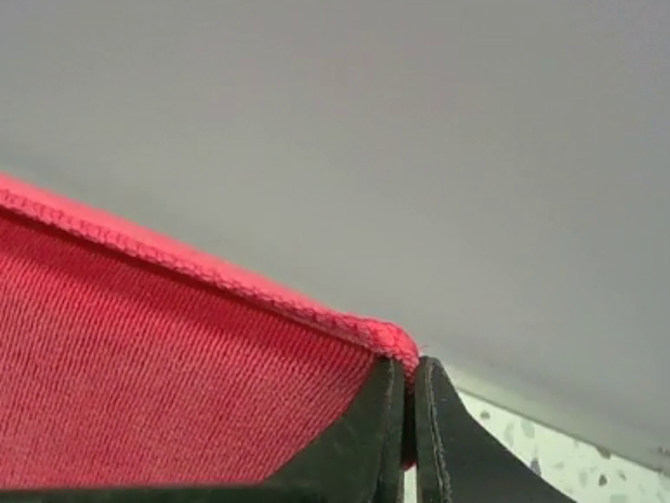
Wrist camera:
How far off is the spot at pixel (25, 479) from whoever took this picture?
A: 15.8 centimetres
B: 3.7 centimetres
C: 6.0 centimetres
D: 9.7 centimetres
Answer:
A: 15.8 centimetres
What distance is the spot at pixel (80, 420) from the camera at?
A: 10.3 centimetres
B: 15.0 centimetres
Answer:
B: 15.0 centimetres
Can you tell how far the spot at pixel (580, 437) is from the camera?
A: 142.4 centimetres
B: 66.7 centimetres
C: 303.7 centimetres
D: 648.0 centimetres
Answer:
B: 66.7 centimetres
